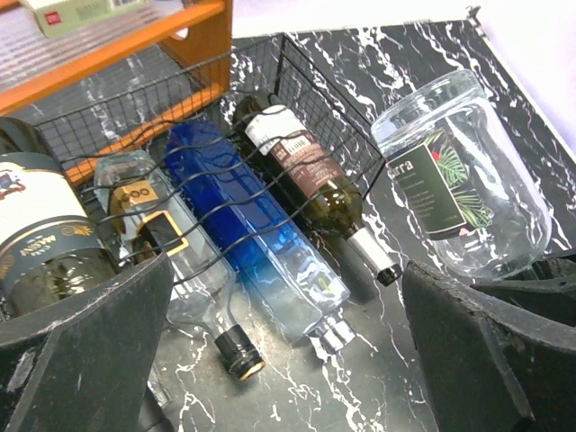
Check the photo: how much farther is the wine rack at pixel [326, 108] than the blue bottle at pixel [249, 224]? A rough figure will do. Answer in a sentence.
Compared with the blue bottle at pixel [249, 224], the wine rack at pixel [326, 108] is farther from the lens by 21 cm.
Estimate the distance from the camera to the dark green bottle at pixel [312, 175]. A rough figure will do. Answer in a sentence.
Relative to the camera, the dark green bottle at pixel [312, 175] sits at a depth of 45 cm.
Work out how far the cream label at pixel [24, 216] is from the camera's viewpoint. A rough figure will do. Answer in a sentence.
The camera sees the cream label at pixel [24, 216] at a depth of 28 cm.
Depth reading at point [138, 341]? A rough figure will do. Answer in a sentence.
The camera sees point [138, 341] at a depth of 12 cm.
